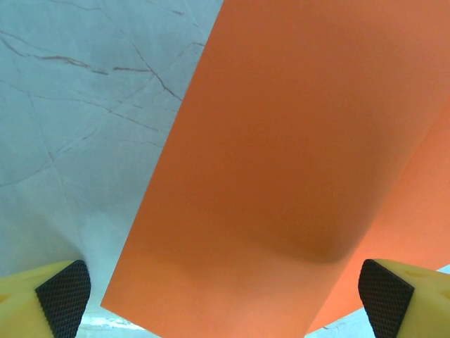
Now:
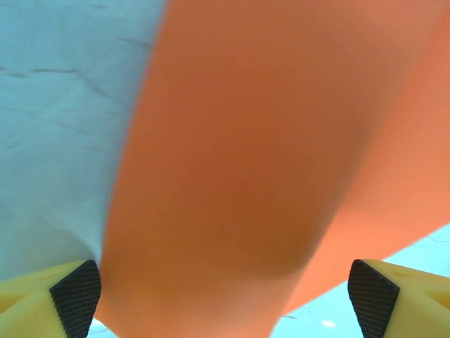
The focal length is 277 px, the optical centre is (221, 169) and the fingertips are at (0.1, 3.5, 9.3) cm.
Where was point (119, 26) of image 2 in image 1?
[193, 30]
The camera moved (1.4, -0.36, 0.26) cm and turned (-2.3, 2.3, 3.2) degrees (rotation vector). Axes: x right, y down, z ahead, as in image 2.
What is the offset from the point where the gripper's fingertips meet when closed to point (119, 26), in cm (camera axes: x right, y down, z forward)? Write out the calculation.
In image 1: (193, 30)
Lens distortion: small
Corrected for the turn = (193, 30) rotated by (2.3, -2.3, -3.2) degrees = (173, 17)
Shift in x = 173 - 119 = 54 px
Pixels from centre = 173 - 221 = -48 px
Depth = (focal length × move right - pixels from centre × move ahead) / shift = (277 × 1.4 - (-48) × 0.26) / 54 = (387.8 - (-12.48)) / 54 = 400.28 / 54 = 7.4 cm
Right of the camera = (x - centre x) × depth / focal length = (119 - 221) × 7.4 / 277 = -2.7 cm
Down from the camera = (y - centre y) × depth / focal length = (26 - 169) × 7.4 / 277 = -3.8 cm
Offset = (right, down, depth) - fingertips = (-2.7, -3.8, 7.4) - (0.1, 3.5, 9.3) = (-2.8, -7.3, -1.9) cm
Between the fingers? no
